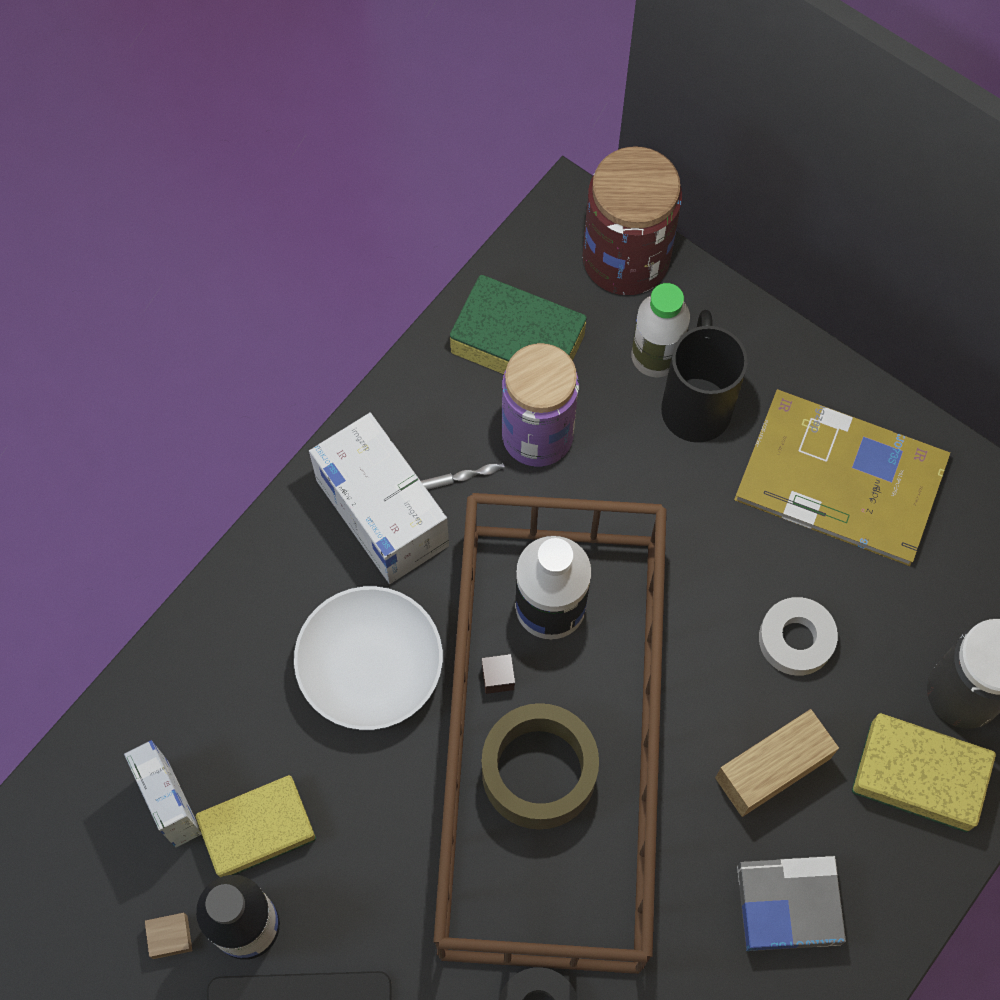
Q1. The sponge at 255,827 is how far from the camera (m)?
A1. 1.54 m

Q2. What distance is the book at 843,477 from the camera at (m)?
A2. 1.67 m

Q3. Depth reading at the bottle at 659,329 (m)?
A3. 1.64 m

